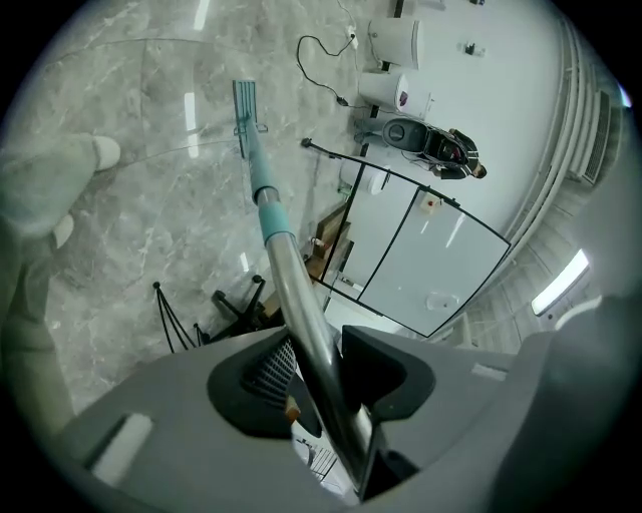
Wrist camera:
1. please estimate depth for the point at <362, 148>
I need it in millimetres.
Roughly 1940mm.
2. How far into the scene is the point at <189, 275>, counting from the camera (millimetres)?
Roughly 629mm.
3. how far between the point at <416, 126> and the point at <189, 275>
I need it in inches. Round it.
Roughly 85in.
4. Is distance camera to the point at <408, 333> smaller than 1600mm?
No.
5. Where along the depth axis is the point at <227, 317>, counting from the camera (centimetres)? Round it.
Roughly 106cm.
